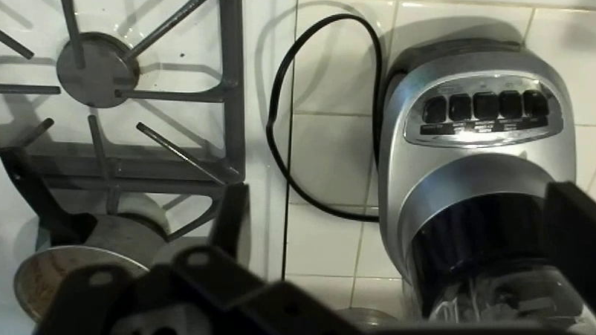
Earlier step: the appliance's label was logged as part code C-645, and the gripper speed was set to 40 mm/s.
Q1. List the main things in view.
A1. Stove, burner grates, pot, blender, black cord, tiled counter, gripper parts

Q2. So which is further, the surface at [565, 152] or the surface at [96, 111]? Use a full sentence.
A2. Of the surface at [565, 152] and the surface at [96, 111], the one with the larger depth is the surface at [96, 111].

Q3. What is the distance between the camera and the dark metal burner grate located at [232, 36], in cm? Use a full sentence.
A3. The distance from the camera to the dark metal burner grate located at [232, 36] comes out to 45.5 cm.

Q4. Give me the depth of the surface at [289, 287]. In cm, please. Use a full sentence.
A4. From the lens, the surface at [289, 287] is about 9.8 cm away.

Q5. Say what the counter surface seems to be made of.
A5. The counter surface seems to be made of white ceramic tiles.

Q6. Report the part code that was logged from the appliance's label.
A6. The logged part code was C-645.

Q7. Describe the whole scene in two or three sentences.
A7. The camera looks down on a kitchen, with a white gas stove on the left and a white tiled counter on the right. A pot with a dark handle rests on the stove, and a silver and black blender with a row of buttons stands on the counter. A black cord loops across the tiles, and dark gripper parts show at the edges of the view.

